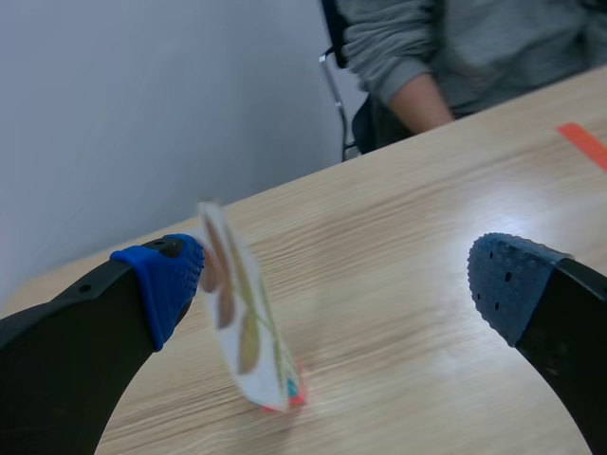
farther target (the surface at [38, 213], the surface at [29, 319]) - the surface at [38, 213]
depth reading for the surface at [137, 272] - 8.7 cm
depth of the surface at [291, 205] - 42.5 cm
